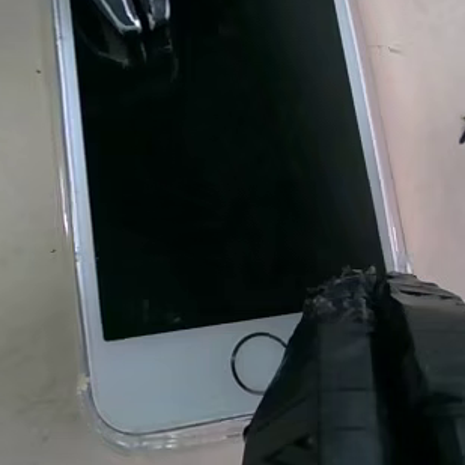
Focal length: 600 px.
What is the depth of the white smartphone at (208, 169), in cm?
10.4
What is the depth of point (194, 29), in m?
0.106
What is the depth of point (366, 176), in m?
0.104
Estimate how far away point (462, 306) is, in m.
0.087
